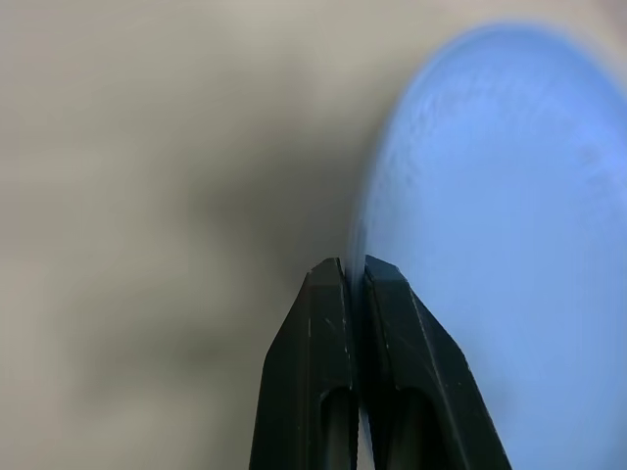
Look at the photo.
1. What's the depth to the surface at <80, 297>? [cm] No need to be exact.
~10 cm
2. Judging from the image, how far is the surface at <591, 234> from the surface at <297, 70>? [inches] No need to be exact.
~6 in
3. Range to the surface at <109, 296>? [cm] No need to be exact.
~10 cm
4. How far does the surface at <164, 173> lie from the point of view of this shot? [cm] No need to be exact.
~12 cm
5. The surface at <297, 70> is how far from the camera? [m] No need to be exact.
~0.15 m
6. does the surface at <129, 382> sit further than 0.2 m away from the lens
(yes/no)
No
